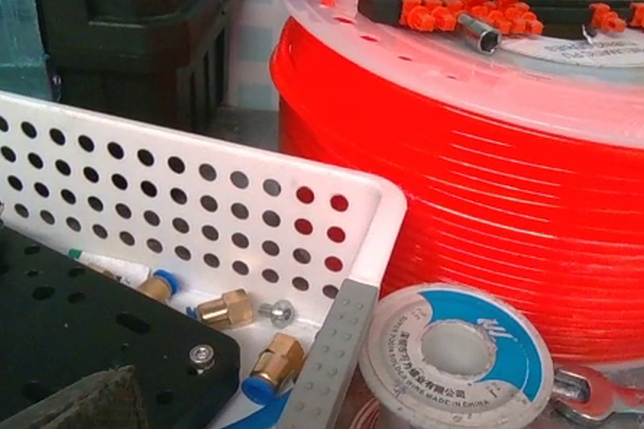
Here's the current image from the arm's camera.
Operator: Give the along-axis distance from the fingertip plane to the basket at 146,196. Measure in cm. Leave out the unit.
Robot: 15.4
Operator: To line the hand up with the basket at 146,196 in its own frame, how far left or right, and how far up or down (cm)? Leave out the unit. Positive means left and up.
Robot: +11.3, -4.0
